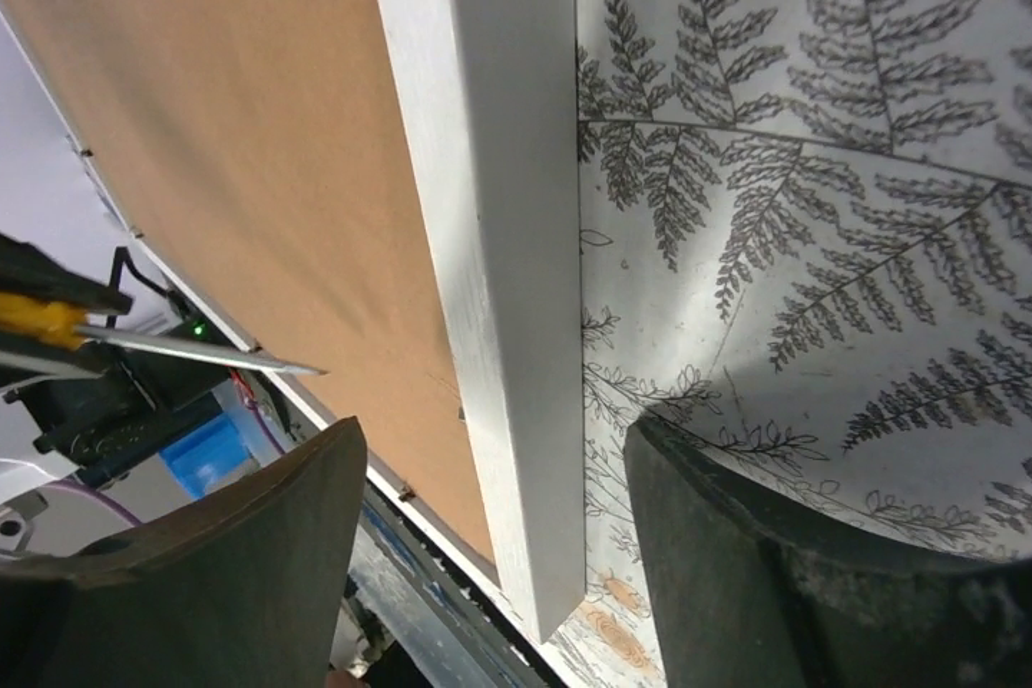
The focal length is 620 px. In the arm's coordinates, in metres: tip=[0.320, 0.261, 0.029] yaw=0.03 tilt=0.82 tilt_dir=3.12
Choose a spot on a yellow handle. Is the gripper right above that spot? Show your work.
Yellow handle: pixel (16, 314)
Going straight down, the gripper lands at: (497, 424)
Offset right in the picture ≈ -0.146 m
Offset up in the picture ≈ -0.015 m (measured parallel to the ground, though from here the point appears above the landing spot)
Picture right, in the arm's axes = (cos(yaw), sin(yaw)) = (cos(0.03), sin(0.03)) = (1.000, 0.030)
Picture up, in the arm's axes = (-sin(yaw), cos(yaw)) = (-0.030, 1.000)
Move = offset right * picture right + offset up * picture up = -0.146 * (1.000, 0.030) + (-0.015) * (-0.030, 1.000) = (-0.146, -0.019) m
Target = tip + move = (0.320, 0.261) + (-0.146, -0.019) = (0.174, 0.242) m
Distance to move = sqrt((-0.146)^2 + (-0.019)^2) = 0.147 m
Lined up (within 0.02 m)? 0.147 >= 0.02, so no
